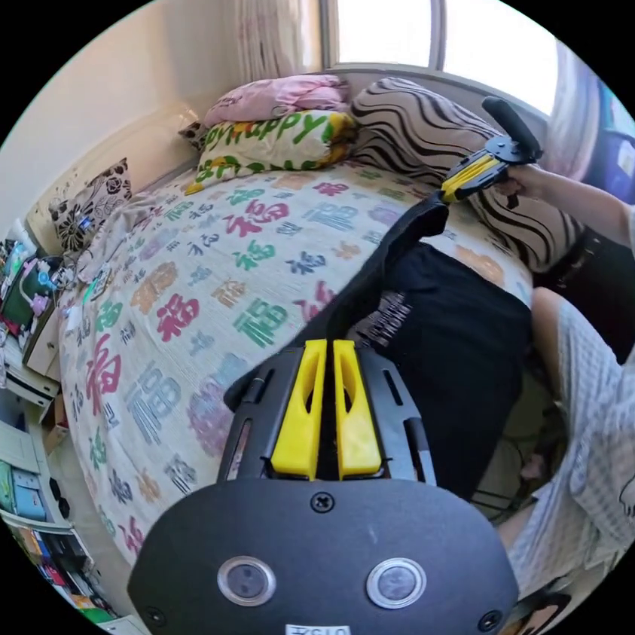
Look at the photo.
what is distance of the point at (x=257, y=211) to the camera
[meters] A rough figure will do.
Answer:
About 0.86 m from the camera.
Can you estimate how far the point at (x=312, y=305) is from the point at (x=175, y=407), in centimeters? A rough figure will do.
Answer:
Approximately 45 cm.
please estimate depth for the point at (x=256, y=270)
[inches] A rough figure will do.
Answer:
The depth is 25 in.
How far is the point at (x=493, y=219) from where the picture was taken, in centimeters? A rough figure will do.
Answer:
Around 67 cm.
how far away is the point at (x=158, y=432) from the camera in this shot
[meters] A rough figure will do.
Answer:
0.40 m from the camera.
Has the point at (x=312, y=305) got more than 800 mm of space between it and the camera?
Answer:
No.
